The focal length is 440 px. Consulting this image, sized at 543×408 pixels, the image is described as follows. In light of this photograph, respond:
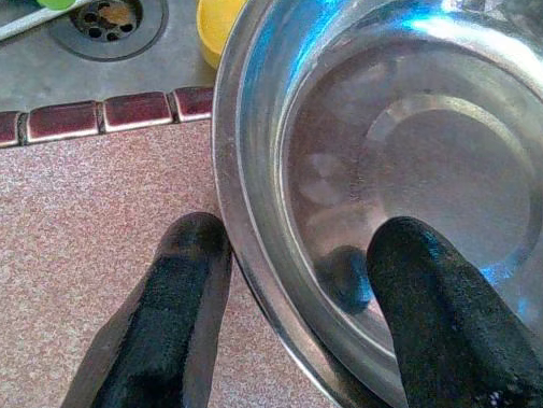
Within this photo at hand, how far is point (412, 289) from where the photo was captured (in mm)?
79

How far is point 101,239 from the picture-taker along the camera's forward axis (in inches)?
5.87

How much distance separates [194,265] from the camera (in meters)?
0.075

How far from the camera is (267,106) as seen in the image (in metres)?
0.116

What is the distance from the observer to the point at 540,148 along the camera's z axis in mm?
152

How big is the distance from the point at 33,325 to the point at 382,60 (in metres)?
0.142

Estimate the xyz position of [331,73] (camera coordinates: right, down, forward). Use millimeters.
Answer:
(19, -41, 138)

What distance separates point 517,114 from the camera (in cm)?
15.4

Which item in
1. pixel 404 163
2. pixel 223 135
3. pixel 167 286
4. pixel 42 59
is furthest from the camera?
pixel 42 59

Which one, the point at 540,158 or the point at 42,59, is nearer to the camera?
the point at 540,158

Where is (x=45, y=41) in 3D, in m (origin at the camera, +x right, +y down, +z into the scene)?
(-0.149, -0.107, 0.285)

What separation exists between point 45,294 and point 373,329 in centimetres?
10.3

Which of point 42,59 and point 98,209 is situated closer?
point 98,209

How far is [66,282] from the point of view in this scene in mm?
142

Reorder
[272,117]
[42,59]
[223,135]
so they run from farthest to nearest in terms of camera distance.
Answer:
[42,59] > [272,117] > [223,135]

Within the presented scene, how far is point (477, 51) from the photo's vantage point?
0.158 m

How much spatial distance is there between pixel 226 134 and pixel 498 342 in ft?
0.205

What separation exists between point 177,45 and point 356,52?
199 millimetres

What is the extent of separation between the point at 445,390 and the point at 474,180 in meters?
0.096

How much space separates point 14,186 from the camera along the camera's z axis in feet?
0.495

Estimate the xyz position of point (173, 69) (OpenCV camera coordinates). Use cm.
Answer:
(-6.8, -9.3, 30.3)

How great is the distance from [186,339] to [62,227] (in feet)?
0.345

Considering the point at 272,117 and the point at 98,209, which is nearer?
the point at 272,117
